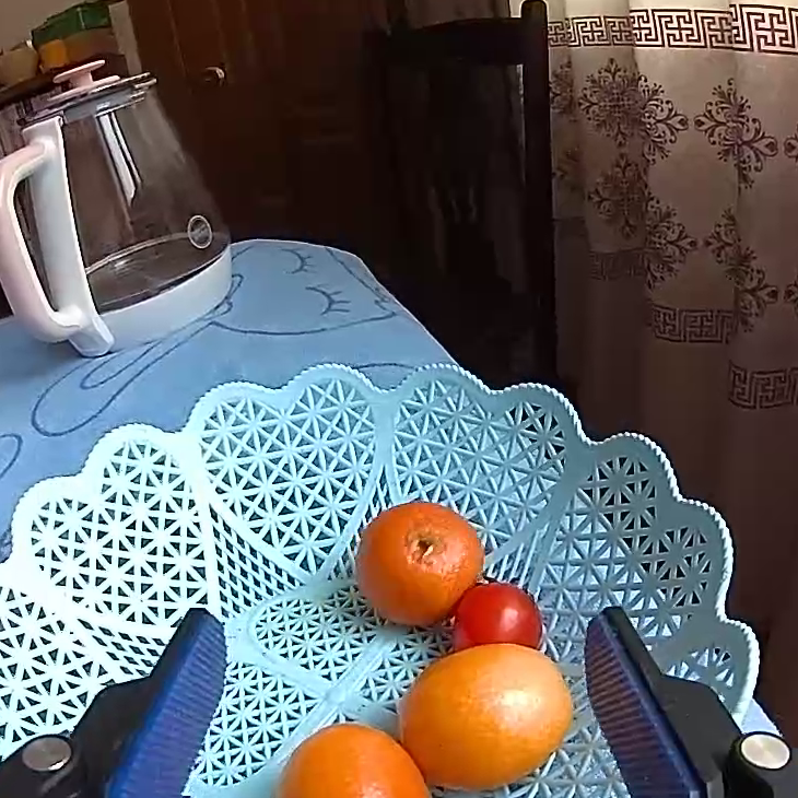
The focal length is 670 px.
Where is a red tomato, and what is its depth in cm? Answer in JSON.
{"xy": [494, 609], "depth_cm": 18.6}
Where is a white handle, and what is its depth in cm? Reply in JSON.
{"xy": [75, 323], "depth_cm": 41.4}
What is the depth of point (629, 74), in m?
0.87
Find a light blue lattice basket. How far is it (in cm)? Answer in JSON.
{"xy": [239, 515], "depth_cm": 24.2}
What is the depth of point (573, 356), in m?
1.25
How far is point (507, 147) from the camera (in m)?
1.18
